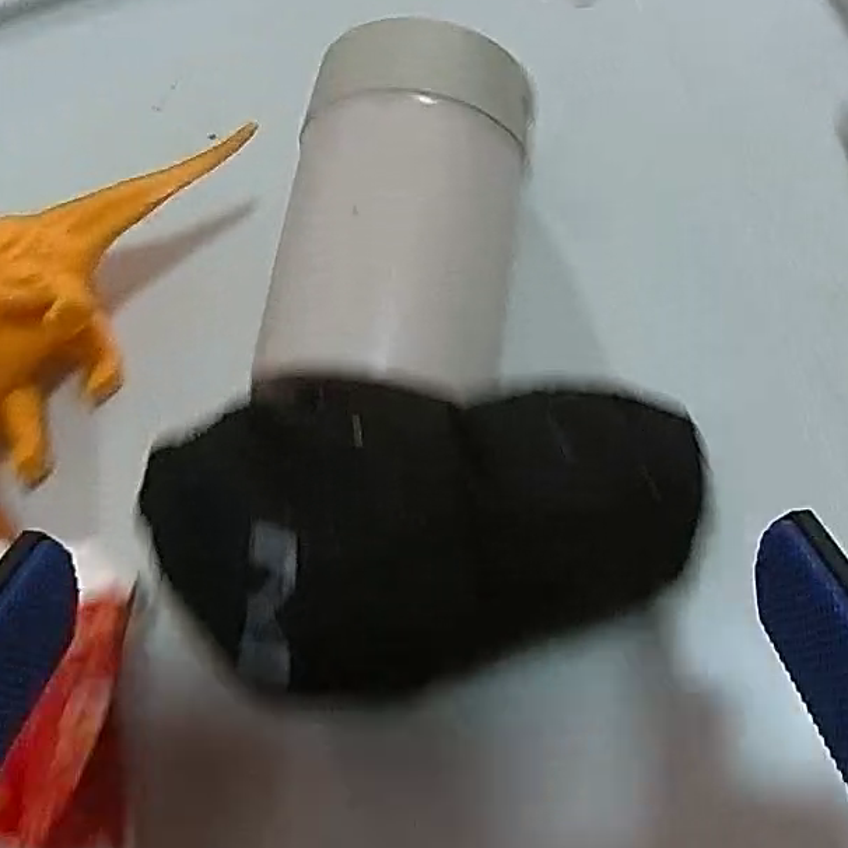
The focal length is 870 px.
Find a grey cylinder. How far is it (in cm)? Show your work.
Location: (396, 224)
Edge pixels: (290, 192), (520, 227)
Apparent span = √((520 - 290)² + (227 - 192)²) = 233 px
Actual span ≈ 4.5 cm
Depth = focal length × actual span / apparent span = 870 × 4.5 / 233 = 16.8 cm
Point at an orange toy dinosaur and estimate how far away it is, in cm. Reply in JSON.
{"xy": [4, 322], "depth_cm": 18.2}
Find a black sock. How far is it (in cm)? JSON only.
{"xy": [424, 546], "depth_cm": 12.3}
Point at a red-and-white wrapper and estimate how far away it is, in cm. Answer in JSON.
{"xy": [53, 770], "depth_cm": 12.2}
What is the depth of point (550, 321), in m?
0.188
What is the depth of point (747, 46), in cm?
21.7
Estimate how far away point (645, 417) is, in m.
0.137
